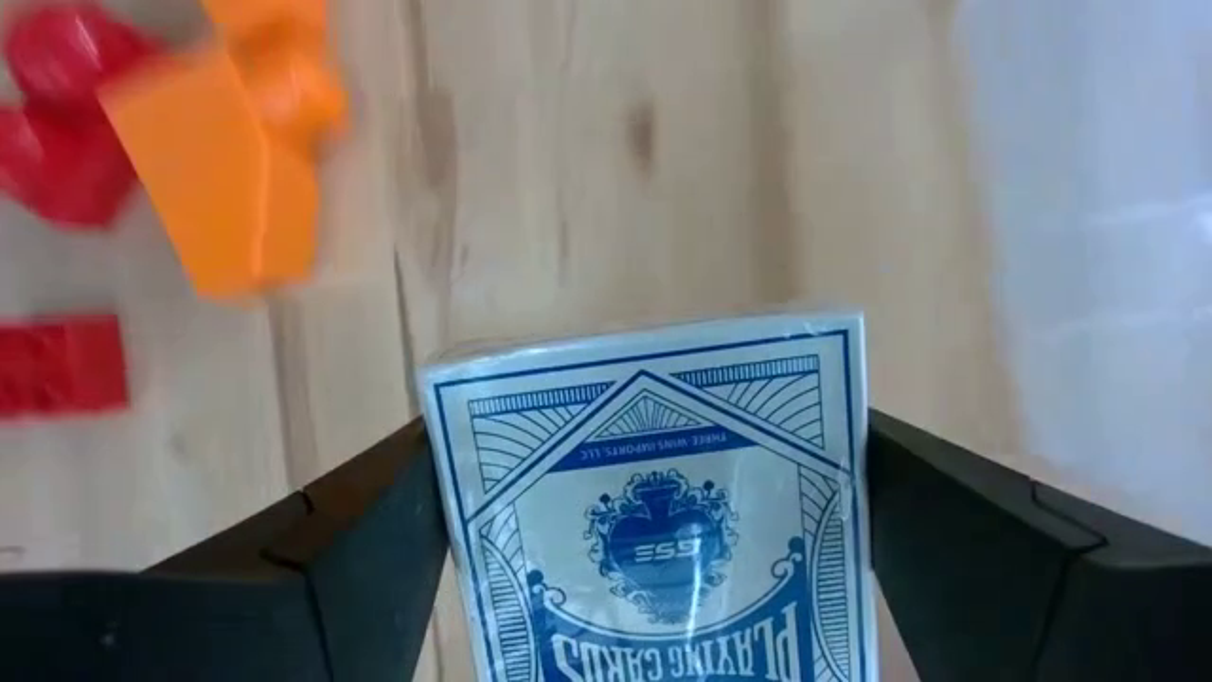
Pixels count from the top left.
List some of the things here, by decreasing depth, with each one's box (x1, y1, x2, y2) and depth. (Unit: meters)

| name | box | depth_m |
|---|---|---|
| translucent white plastic container | [954, 0, 1212, 542] | 0.201 |
| red plastic block | [0, 314, 129, 419] | 0.184 |
| red plastic block | [0, 2, 159, 229] | 0.172 |
| orange plastic block | [102, 28, 347, 297] | 0.170 |

